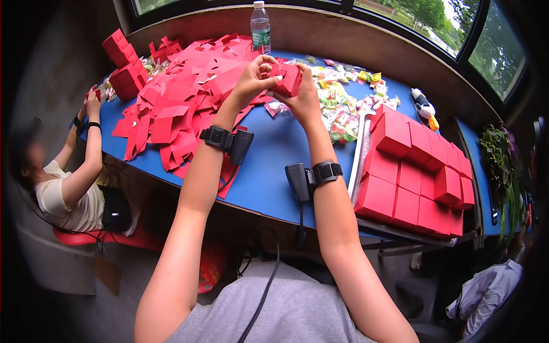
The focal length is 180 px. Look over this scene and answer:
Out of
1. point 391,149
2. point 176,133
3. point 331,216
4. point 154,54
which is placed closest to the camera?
point 331,216

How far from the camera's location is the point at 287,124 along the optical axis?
427 mm

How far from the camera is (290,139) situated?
0.404 meters

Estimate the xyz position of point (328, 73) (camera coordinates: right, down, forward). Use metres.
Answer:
(0.155, -0.271, 0.472)

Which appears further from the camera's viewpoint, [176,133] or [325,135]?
[176,133]

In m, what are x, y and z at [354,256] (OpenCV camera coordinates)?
(0.122, 0.147, 0.229)

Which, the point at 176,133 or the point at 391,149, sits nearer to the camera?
the point at 391,149

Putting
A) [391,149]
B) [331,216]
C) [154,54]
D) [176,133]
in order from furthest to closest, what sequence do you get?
1. [154,54]
2. [176,133]
3. [391,149]
4. [331,216]

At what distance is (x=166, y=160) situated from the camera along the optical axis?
1.176 feet

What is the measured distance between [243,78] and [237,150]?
0.143 meters

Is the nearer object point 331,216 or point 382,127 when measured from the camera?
point 331,216

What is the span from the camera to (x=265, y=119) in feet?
1.403

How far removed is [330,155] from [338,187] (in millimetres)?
59

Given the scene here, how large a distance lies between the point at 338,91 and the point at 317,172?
309mm

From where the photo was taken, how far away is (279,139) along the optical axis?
0.401 metres

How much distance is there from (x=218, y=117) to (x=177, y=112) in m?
0.157

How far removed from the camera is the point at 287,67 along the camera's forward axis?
0.326 meters

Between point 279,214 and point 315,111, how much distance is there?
206 mm

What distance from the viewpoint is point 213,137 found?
0.301m

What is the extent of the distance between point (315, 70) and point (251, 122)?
0.283 m

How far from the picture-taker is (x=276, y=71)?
33.1 cm

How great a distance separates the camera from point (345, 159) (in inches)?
15.19

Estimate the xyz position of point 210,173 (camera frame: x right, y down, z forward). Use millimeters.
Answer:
(-123, 20, 310)
